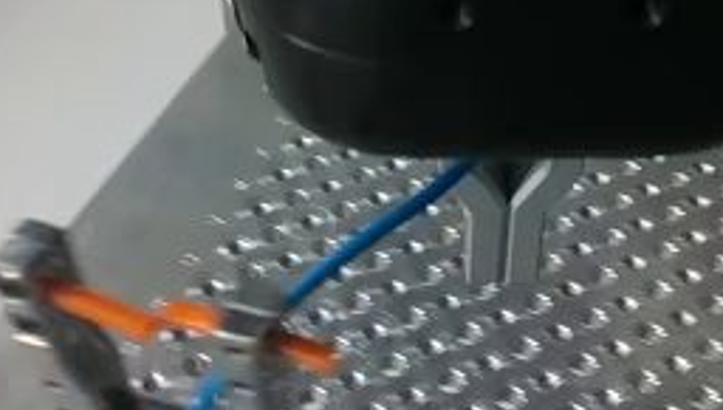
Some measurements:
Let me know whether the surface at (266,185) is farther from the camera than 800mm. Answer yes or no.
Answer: No
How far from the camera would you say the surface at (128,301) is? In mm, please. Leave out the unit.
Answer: 296
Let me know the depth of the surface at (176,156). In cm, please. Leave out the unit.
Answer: 34.7
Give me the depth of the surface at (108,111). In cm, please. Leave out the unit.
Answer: 38.5
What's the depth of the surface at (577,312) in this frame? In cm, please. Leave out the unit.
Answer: 29.7
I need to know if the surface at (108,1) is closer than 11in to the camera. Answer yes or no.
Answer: No
